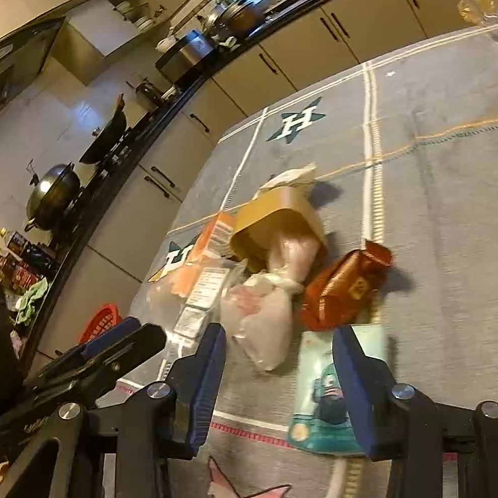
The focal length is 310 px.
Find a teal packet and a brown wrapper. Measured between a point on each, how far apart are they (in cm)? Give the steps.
Teal packet: pixel (320, 426), depth: about 14.7 cm
Brown wrapper: pixel (342, 288), depth: about 18.0 cm
Difference across the image: about 7.5 cm
Depth difference = 18.0 - 14.7 = 3.3 cm
Total distance = sqrt(difference across the image^2 + depth difference^2) = sqrt(7.5^2 + 3.3^2) = 8.2 cm
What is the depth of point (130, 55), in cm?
165.2
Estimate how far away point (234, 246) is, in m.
0.230
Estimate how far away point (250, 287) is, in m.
0.211
